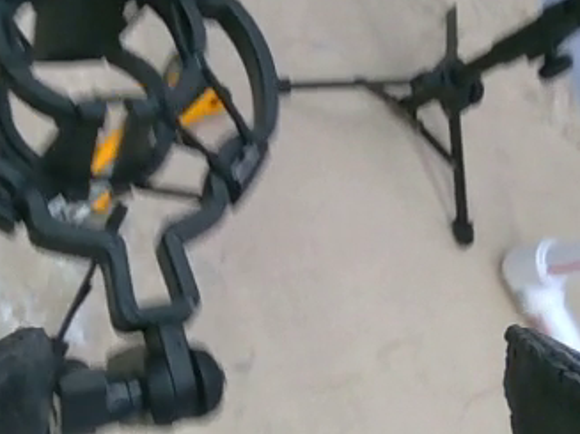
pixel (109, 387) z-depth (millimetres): 162
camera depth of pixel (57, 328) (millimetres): 448
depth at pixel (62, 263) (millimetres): 455
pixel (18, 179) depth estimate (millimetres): 171
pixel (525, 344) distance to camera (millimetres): 135
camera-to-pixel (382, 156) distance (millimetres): 567
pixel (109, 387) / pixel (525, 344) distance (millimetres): 85
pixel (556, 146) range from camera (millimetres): 644
